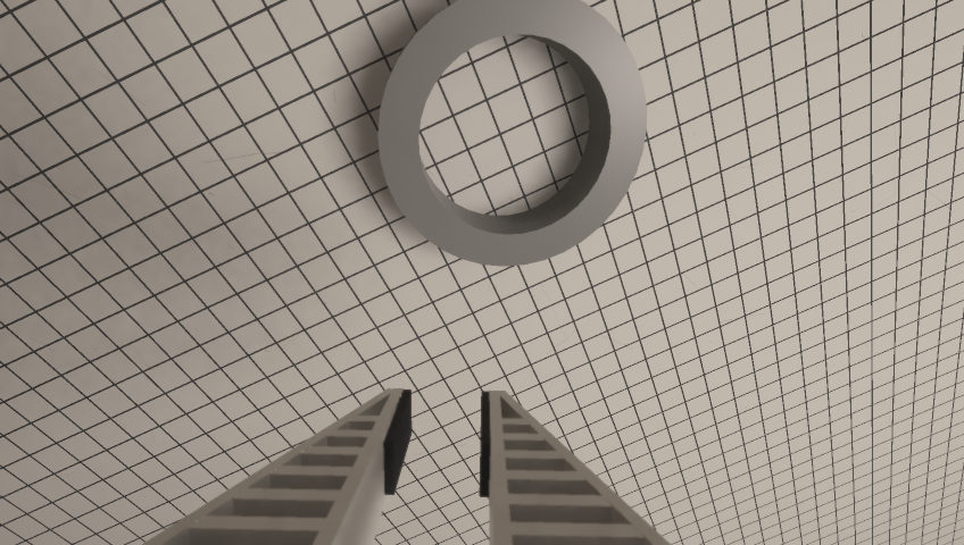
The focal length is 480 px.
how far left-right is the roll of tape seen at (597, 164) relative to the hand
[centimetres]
5.8 centimeters right, roughly.

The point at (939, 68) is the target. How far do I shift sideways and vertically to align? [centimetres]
Just 22.6 centimeters right and 11.7 centimeters up.

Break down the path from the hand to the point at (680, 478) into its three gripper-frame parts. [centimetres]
The point at (680, 478) is 14.7 centimeters right, 13.8 centimeters down and 16.9 centimeters forward.

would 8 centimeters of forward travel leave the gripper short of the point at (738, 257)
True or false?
True.

